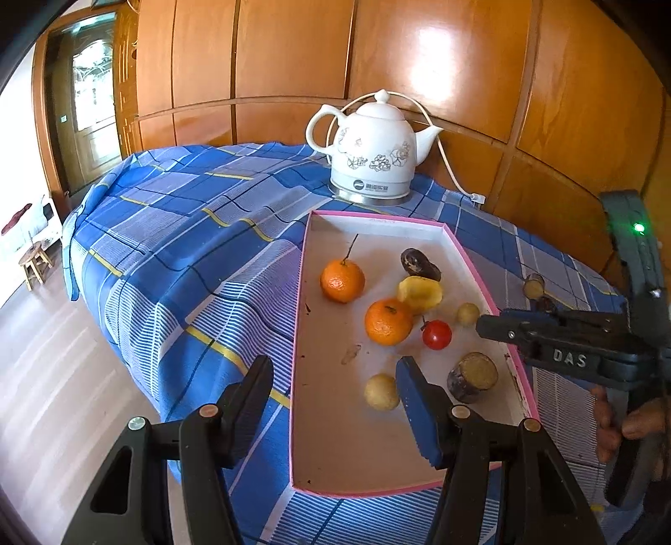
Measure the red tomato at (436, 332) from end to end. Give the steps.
Actual size ≈ 2.6 cm
Edges: (435, 319), (438, 350)
Size in the image = √((438 - 435)² + (350 - 319)²) = 31 px
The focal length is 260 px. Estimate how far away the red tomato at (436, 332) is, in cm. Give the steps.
Distance = focal length · actual size / size in the image = 260 · 2.6 / 31 = 21.8 cm
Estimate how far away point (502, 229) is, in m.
0.425
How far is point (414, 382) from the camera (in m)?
0.092
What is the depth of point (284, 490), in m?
0.144
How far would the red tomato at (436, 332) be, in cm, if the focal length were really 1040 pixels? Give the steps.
Distance = focal length · actual size / size in the image = 1040 · 2.6 / 31 = 87.2 cm
